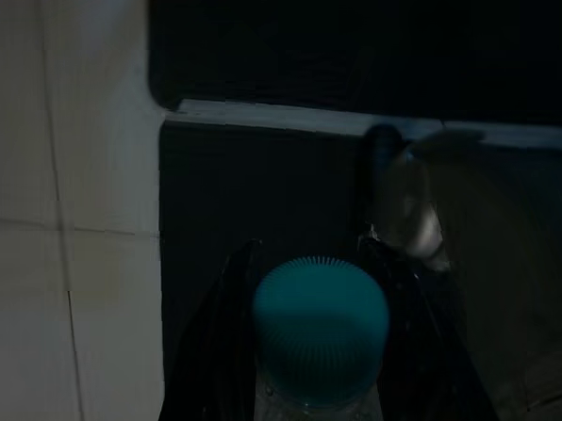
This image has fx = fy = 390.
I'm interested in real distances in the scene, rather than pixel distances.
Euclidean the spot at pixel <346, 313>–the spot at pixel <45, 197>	72 cm
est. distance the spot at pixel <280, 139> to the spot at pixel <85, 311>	47 cm
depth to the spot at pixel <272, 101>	57 cm
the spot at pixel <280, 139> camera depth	58 cm
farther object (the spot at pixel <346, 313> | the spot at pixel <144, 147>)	The spot at pixel <144, 147>
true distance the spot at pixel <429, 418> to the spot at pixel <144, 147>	62 cm
